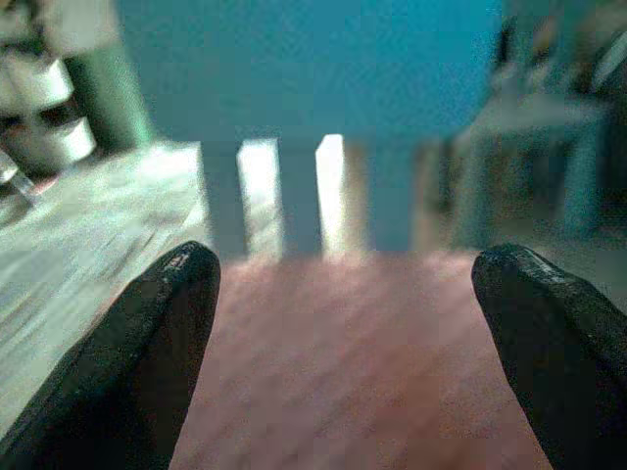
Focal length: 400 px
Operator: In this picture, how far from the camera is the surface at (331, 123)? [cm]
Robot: about 35.9 centimetres
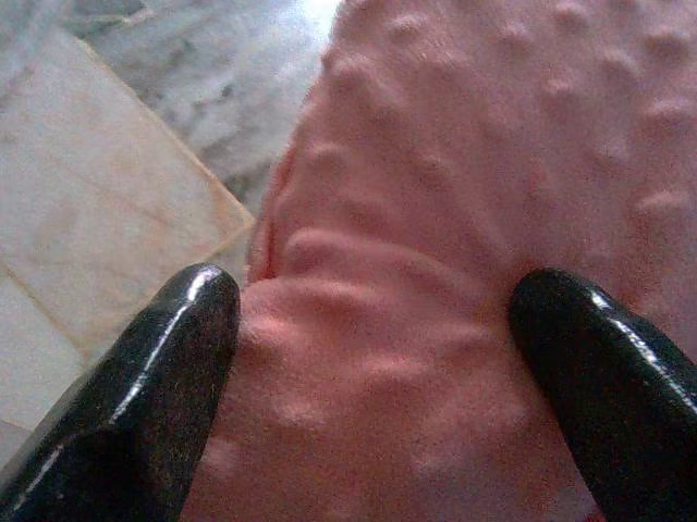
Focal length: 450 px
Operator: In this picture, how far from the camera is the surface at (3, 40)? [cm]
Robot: about 53.9 centimetres
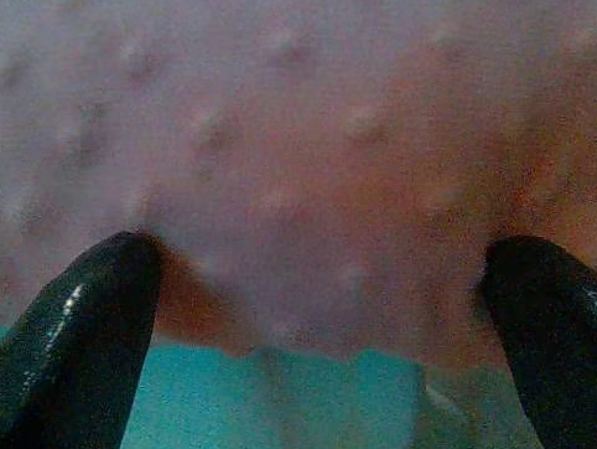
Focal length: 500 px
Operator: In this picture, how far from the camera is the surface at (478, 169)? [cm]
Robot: about 8.7 centimetres
